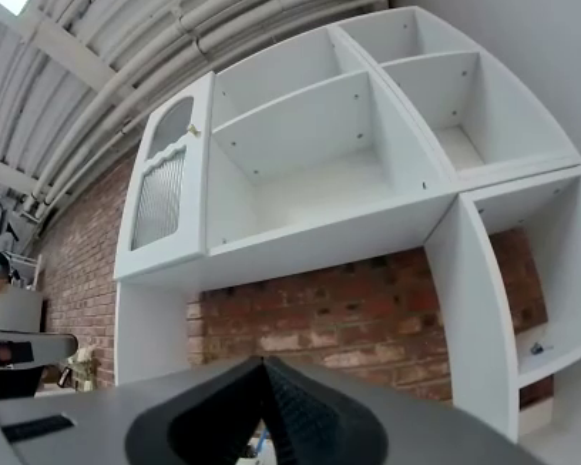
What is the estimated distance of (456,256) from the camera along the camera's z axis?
0.30 m

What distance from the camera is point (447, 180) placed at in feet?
0.89

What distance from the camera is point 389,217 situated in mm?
311

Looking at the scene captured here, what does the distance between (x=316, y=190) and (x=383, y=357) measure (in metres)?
0.47

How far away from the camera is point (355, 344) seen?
492 mm

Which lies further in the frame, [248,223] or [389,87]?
[248,223]

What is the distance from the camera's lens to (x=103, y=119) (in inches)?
48.83

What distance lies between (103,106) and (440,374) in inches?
89.29

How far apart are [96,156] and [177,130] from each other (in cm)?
151.8

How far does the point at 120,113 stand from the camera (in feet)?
3.64

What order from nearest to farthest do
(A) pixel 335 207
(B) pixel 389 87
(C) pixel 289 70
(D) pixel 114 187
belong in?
(B) pixel 389 87, (A) pixel 335 207, (C) pixel 289 70, (D) pixel 114 187

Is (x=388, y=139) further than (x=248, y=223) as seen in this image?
No

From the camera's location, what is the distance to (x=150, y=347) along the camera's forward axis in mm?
437

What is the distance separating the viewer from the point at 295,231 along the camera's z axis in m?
0.32

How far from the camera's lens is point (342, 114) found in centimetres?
49.4

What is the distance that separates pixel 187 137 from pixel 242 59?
98.6 centimetres

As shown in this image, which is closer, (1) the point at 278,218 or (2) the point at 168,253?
(2) the point at 168,253

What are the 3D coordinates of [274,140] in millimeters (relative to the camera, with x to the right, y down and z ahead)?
(-38, -237, 536)

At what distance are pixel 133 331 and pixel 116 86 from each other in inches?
57.31

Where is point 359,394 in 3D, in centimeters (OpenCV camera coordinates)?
(2.7, 5.7, 6.5)

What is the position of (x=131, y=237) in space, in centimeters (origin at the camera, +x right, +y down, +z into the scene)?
(-38.2, 0.6, 43.9)

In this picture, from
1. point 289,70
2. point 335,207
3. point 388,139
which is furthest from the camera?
point 289,70

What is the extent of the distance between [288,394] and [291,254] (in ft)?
1.06
